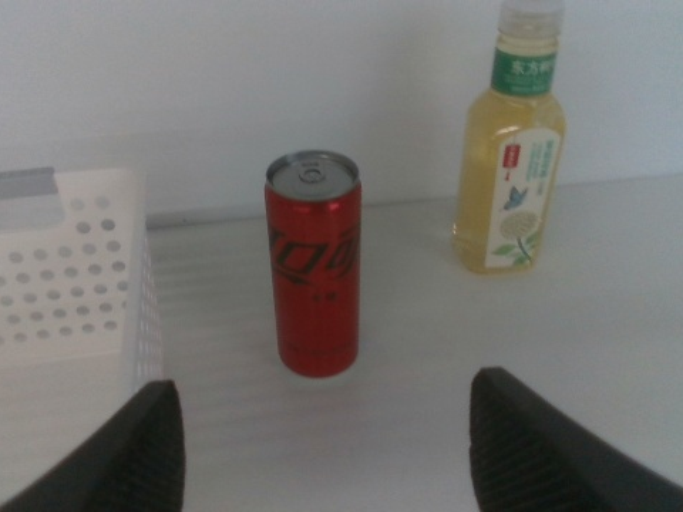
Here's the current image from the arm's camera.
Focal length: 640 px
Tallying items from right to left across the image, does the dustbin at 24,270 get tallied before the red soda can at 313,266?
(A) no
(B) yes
A
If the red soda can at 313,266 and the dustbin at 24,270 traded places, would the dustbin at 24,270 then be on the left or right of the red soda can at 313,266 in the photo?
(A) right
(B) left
A
